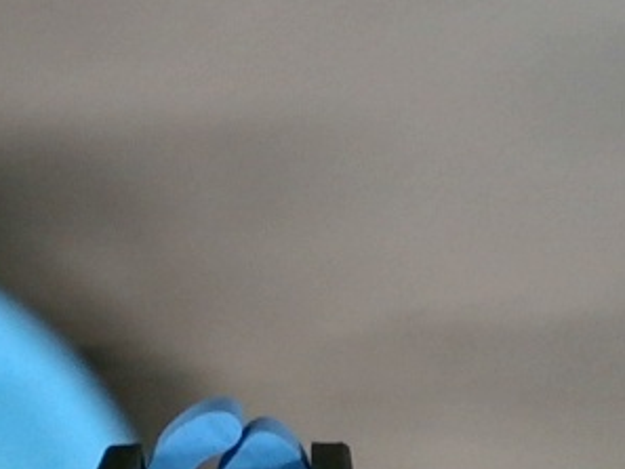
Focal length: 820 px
Looking through the camera, pixel column 493, row 226 is about nine inches away.
From the lens, pixel column 222, row 282 is about nine inches away.
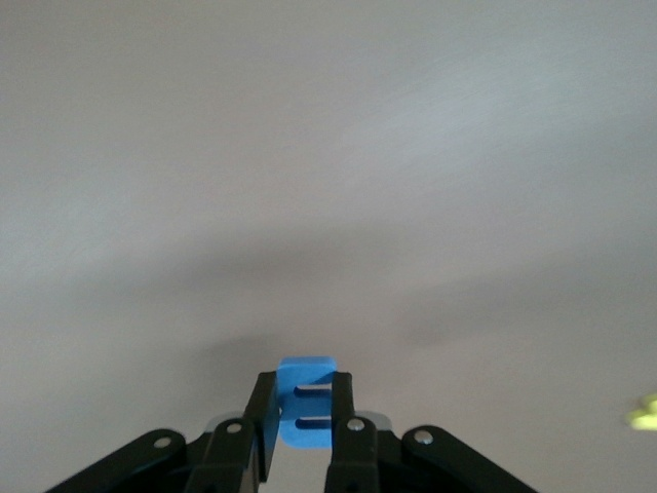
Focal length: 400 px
Looking through the camera, pixel column 532, row 358 is about ten inches away.
From the lens, pixel column 474, row 108 is about nine inches away.
